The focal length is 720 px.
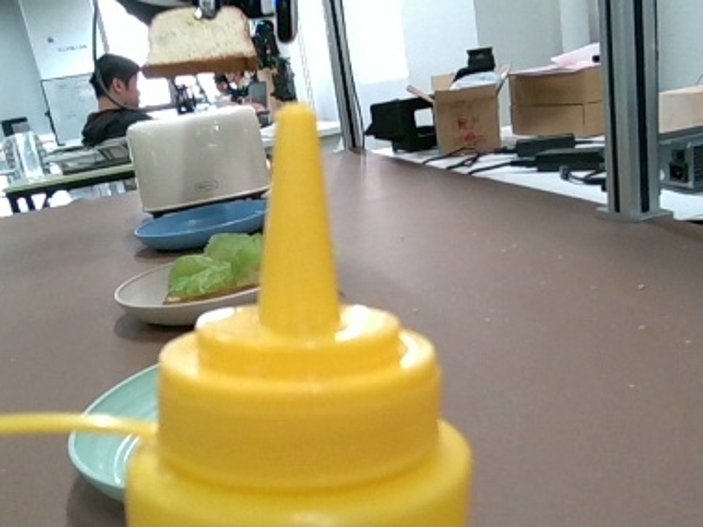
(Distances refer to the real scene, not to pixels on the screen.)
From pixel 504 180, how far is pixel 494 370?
756 mm

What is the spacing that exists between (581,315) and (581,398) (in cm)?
13.2

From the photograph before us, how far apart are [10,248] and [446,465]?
1.241 metres

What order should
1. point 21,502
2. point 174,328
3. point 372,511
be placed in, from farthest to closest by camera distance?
point 174,328 > point 21,502 > point 372,511

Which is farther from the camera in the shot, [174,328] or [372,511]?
[174,328]

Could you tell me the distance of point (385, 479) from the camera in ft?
0.299

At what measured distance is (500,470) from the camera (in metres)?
0.328

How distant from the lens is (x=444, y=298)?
590mm

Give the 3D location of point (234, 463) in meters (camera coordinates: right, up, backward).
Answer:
(-0.015, -0.025, -0.088)

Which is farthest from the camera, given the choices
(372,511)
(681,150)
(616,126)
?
(681,150)

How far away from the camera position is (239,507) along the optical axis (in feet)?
0.282

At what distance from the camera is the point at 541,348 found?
0.460 m

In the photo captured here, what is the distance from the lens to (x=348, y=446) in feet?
0.289

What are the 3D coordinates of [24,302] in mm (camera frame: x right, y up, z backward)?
(-367, -45, -809)

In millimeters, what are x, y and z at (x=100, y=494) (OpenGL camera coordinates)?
(-130, -120, -364)

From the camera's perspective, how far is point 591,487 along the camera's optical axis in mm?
304

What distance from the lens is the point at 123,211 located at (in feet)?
4.656

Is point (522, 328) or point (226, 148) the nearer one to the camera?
point (522, 328)

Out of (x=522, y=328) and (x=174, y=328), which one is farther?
(x=174, y=328)

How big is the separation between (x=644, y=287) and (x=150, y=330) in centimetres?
41.2

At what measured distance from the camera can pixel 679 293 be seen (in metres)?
0.516

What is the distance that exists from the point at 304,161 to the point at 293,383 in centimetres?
3.1
